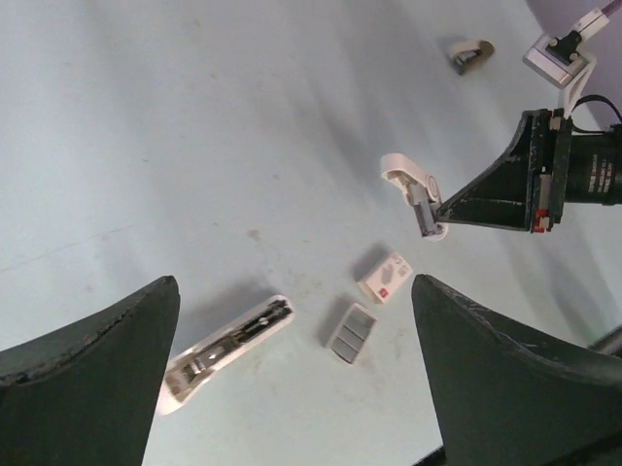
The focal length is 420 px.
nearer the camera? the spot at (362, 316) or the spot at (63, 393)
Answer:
The spot at (63, 393).
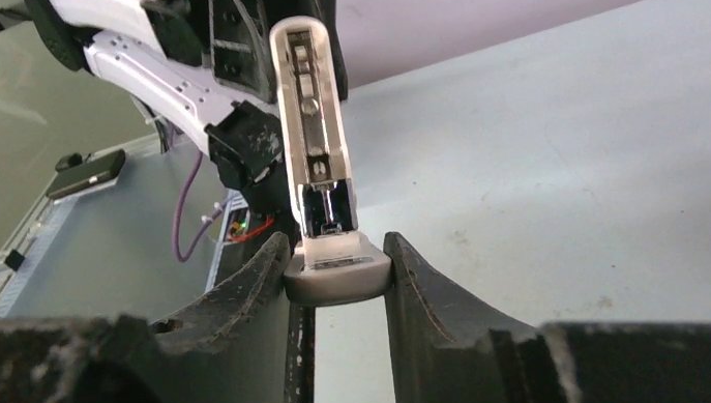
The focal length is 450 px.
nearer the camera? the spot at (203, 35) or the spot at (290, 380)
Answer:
The spot at (203, 35).
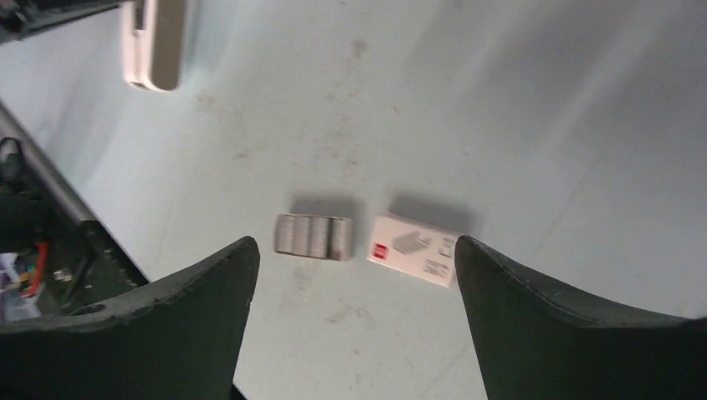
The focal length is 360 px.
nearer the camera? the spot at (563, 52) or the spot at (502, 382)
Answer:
The spot at (502, 382).
